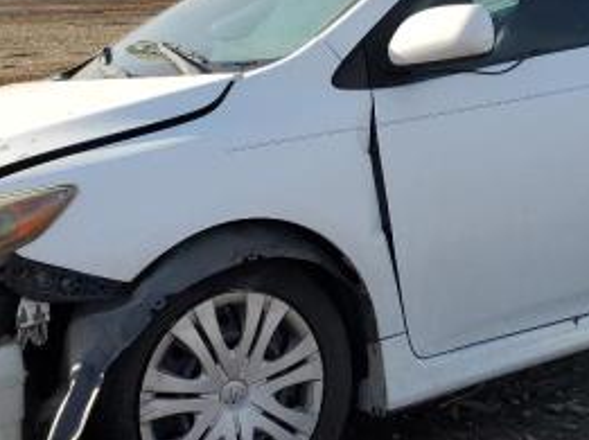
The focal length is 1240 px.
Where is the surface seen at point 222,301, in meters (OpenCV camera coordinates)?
(-0.19, 0.22, 3.33)

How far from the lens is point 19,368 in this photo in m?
3.11

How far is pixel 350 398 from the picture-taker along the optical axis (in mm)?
3614

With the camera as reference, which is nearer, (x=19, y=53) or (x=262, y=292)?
(x=262, y=292)

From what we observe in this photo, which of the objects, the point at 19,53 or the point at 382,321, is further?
the point at 19,53

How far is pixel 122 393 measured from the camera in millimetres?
3178

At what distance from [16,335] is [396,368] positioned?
3.66 ft

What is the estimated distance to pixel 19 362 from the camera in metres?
3.10

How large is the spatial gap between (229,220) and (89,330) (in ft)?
1.54

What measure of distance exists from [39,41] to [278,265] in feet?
69.4

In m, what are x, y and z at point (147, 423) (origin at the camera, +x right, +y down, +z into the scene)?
(-0.38, 0.53, 3.25)

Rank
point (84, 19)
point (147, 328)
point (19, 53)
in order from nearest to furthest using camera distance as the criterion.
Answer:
point (147, 328) → point (19, 53) → point (84, 19)

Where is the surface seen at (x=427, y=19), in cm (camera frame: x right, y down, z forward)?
(39, -58, 359)

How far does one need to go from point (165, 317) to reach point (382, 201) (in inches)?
29.2

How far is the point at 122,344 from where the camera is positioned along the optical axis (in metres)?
3.14

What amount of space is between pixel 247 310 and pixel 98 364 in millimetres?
458

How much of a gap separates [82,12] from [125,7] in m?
2.73

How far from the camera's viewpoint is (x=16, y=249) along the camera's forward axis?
3066 mm

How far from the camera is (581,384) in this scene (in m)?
4.46

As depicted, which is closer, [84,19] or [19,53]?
[19,53]

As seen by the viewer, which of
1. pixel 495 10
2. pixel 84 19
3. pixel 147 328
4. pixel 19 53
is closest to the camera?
pixel 147 328

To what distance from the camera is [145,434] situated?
3.24 m

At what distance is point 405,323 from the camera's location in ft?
11.9
